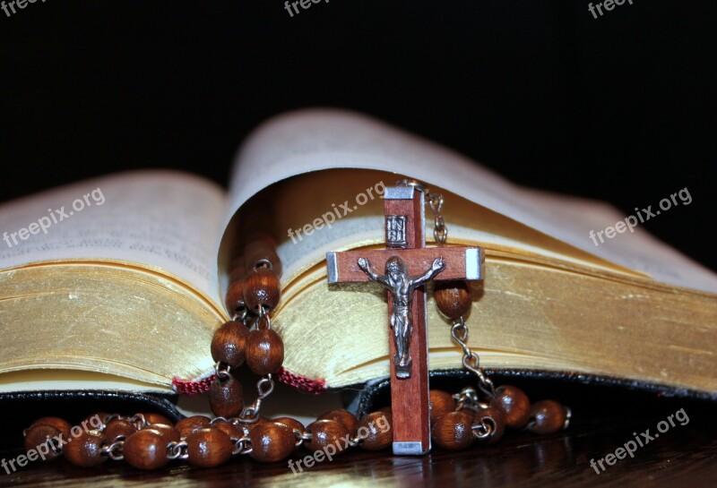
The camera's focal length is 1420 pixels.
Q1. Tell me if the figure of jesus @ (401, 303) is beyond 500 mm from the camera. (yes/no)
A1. No.

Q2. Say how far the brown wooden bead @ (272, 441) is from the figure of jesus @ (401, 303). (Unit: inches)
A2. The distance is about 1.4 in.

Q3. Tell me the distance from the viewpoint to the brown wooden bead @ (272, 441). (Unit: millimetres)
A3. About 263 mm.

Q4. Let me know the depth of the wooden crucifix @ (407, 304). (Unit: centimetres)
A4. Roughly 26.8 cm.

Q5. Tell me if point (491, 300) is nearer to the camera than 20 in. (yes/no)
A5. Yes.

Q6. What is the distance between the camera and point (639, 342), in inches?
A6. 11.1 in.

